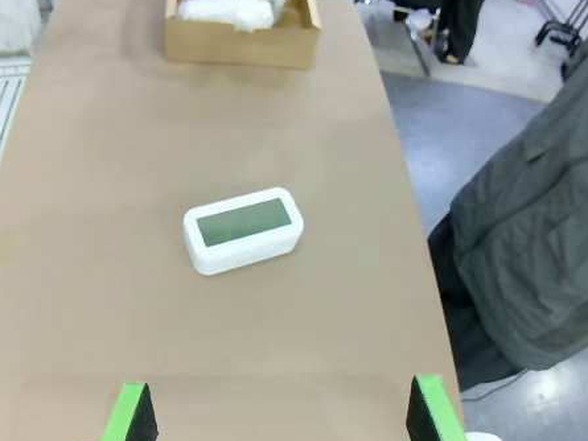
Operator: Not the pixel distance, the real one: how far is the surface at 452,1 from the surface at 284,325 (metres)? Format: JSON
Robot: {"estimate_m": 2.25}
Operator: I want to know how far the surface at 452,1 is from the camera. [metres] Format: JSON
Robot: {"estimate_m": 2.22}
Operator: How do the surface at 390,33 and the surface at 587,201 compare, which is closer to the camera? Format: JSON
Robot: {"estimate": "surface at 587,201"}
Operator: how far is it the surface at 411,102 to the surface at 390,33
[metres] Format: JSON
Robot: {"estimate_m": 0.54}
